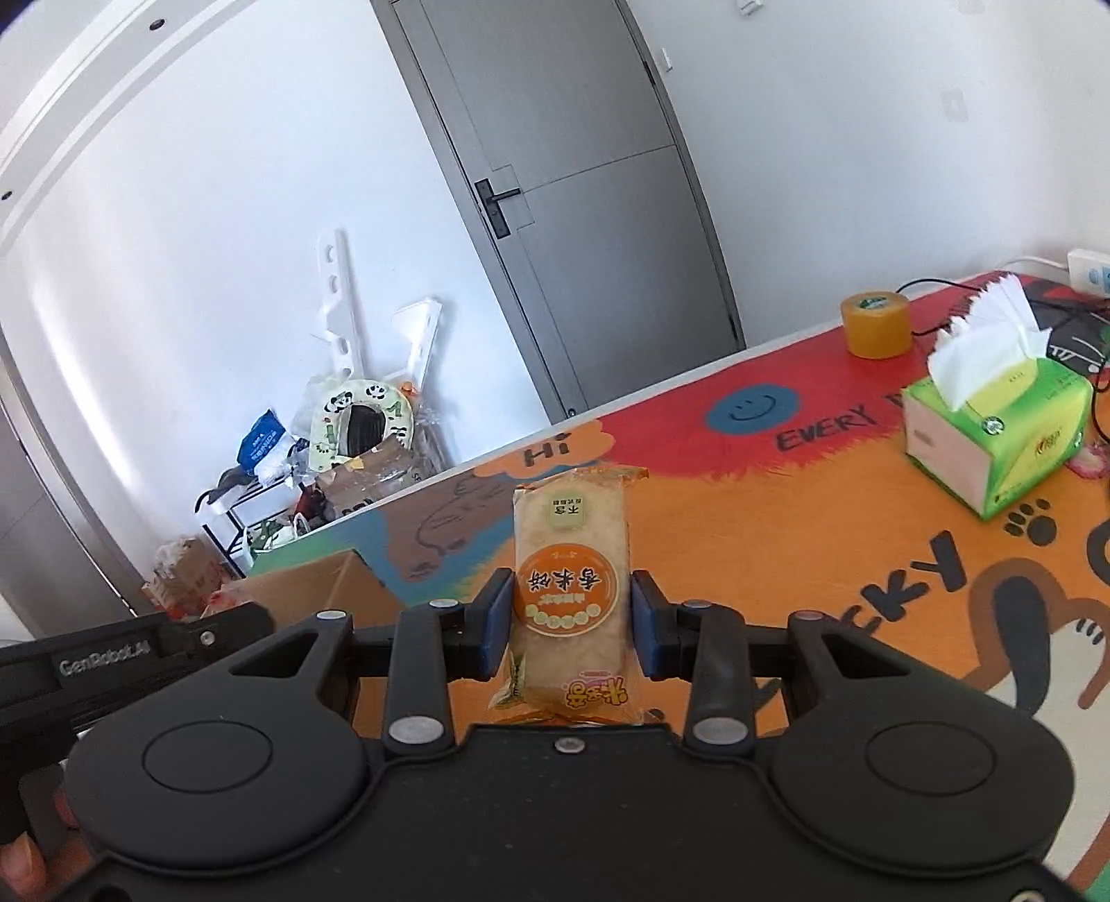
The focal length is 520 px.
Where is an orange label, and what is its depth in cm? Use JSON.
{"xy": [568, 583], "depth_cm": 12.7}
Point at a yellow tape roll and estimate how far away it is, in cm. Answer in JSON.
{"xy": [876, 318], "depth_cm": 43.7}
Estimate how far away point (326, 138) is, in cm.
145.9
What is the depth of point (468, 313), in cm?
182.3
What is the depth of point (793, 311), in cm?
143.6
